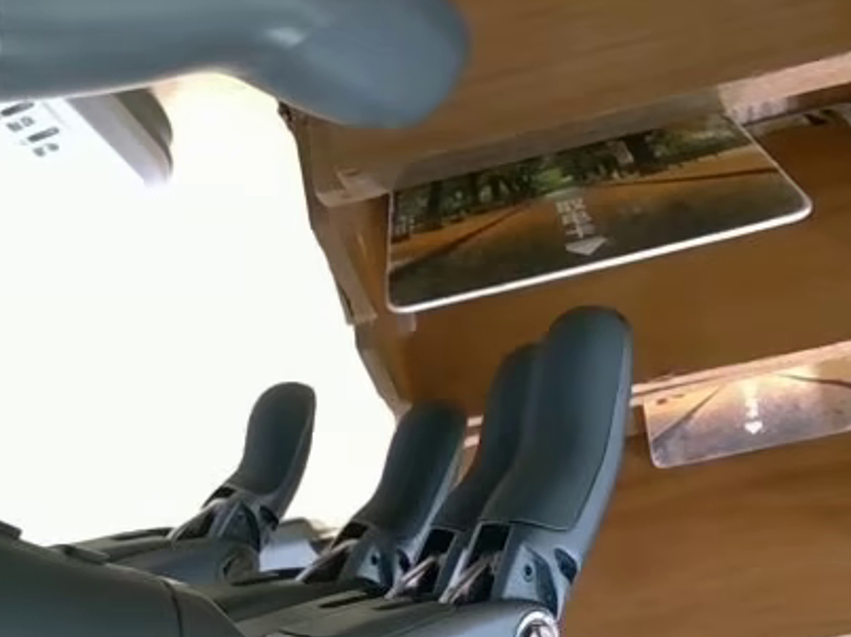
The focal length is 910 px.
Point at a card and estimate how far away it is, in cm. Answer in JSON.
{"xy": [611, 203], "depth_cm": 12.9}
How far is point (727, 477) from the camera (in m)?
0.243
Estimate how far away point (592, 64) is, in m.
0.149
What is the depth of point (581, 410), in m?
0.150
